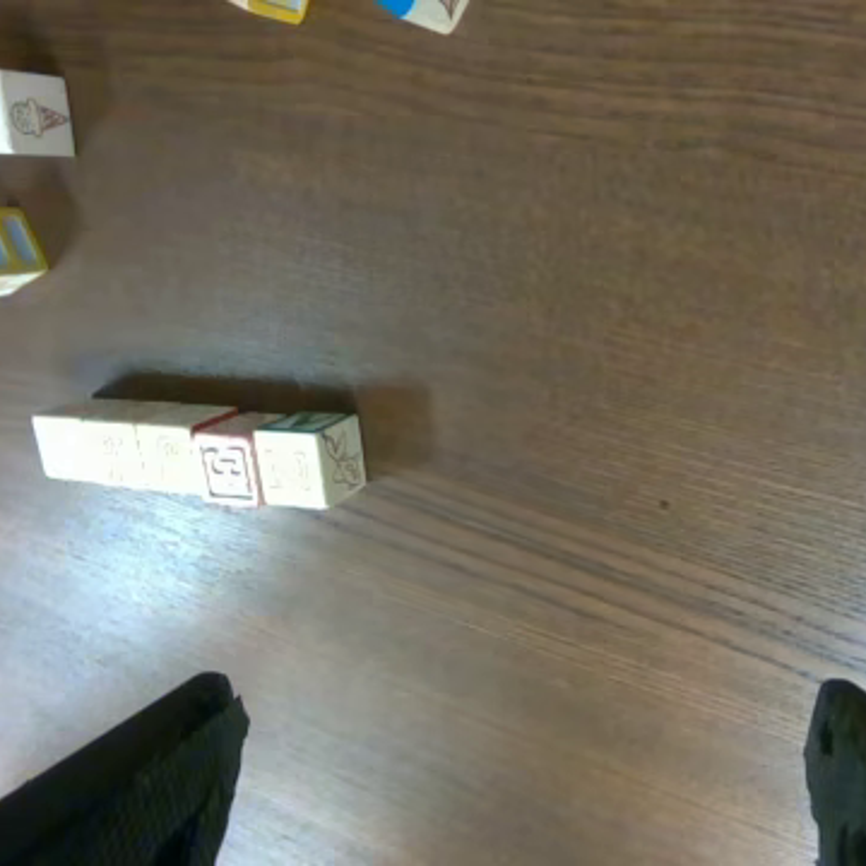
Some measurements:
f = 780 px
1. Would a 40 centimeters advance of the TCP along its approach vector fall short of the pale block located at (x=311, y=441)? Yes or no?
No.
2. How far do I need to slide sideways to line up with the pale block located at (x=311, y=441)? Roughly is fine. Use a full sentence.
The lateral move that lines the hand up with the pale block located at (x=311, y=441) is 8 centimeters left.
